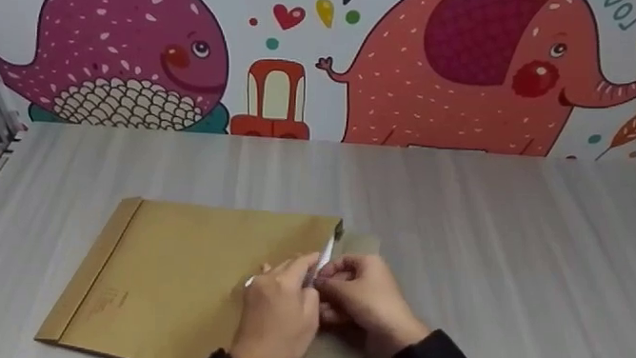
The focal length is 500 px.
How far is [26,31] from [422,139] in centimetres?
65.2

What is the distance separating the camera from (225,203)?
0.745 metres

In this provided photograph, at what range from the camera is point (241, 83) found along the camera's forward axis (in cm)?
79.1

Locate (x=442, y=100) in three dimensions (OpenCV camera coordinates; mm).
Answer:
(196, -124, 806)

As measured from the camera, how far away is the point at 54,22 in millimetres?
721

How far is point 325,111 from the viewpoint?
0.824 meters

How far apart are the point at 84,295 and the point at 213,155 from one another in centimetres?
30.8

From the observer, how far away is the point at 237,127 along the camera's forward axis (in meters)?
0.851

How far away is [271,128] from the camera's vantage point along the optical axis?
2.797ft

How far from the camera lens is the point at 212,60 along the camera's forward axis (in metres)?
0.762

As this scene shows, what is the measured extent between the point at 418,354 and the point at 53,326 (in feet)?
1.406

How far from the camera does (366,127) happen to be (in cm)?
84.1

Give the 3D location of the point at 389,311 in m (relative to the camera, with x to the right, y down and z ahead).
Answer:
(0.073, 0.135, 0.511)

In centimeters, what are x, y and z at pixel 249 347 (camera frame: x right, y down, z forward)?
(-6.6, 16.1, 46.8)

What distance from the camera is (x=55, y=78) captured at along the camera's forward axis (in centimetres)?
79.0
